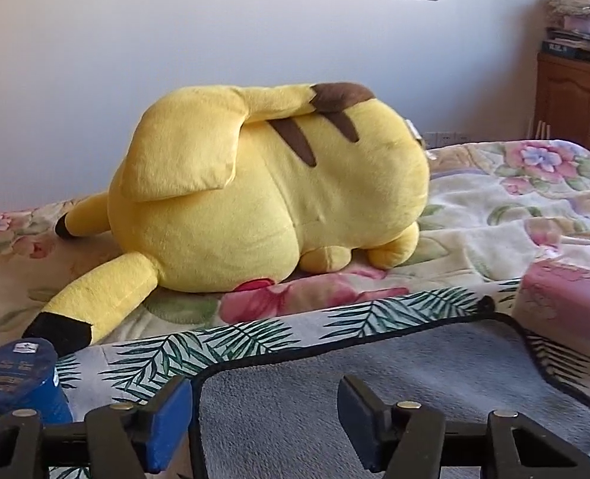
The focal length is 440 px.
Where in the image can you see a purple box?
[584, 311]

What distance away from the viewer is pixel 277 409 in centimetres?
29.3

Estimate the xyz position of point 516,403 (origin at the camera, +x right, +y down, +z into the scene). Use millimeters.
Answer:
(166, 116, 282)

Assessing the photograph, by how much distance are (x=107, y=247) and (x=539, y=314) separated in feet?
1.705

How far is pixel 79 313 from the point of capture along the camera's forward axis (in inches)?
14.15

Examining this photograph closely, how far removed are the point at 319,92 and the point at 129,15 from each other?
3.359 ft

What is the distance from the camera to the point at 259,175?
17.77 inches

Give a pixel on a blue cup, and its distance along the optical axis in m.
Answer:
(24, 377), 0.245 m

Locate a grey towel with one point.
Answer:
(383, 395)

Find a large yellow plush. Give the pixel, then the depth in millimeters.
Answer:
(264, 193), 450 millimeters

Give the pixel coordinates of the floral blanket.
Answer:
[531, 205]

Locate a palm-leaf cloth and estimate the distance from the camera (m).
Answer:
[264, 335], 0.377 m

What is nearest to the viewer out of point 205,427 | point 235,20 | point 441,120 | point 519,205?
point 205,427

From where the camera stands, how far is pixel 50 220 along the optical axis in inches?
24.84

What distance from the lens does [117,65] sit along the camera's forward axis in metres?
1.227

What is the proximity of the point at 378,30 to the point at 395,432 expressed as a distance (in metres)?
1.480

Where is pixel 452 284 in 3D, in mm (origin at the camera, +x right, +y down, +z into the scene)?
(175, 47, 468)

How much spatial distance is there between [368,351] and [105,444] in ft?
0.951

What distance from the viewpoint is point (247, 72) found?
133.4 cm

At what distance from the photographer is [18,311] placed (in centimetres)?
42.9

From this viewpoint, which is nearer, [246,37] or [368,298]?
[368,298]

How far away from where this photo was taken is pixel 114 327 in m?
0.387

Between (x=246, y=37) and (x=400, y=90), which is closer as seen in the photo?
(x=246, y=37)
